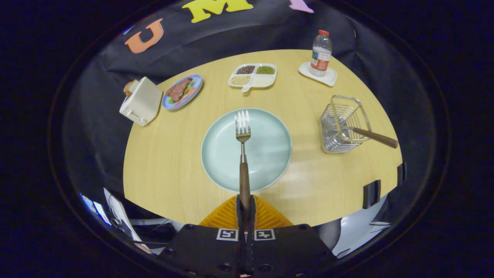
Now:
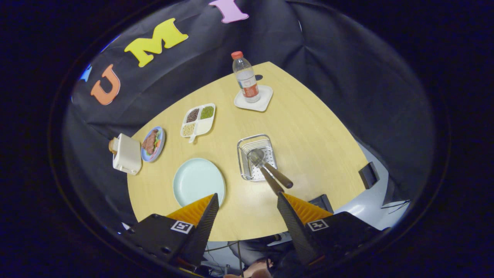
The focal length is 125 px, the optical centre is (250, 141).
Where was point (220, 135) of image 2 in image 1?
[283, 94]
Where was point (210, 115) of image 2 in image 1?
[271, 73]
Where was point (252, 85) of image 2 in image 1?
[327, 60]
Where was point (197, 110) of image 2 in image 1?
[252, 67]
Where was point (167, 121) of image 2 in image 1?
[207, 72]
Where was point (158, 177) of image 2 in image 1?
[177, 129]
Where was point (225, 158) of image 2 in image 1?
[289, 117]
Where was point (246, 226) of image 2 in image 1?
[298, 208]
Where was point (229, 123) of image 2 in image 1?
[293, 85]
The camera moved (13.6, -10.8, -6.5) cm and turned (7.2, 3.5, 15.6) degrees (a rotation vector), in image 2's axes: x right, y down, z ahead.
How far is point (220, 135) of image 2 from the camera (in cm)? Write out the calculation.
Same point in image 1: (283, 94)
Lens distortion: too large to triangulate
Estimated depth ~ 41.3 cm
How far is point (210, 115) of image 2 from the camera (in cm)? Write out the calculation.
Same point in image 1: (271, 73)
Lens distortion: too large to triangulate
Estimated depth ~ 45.9 cm
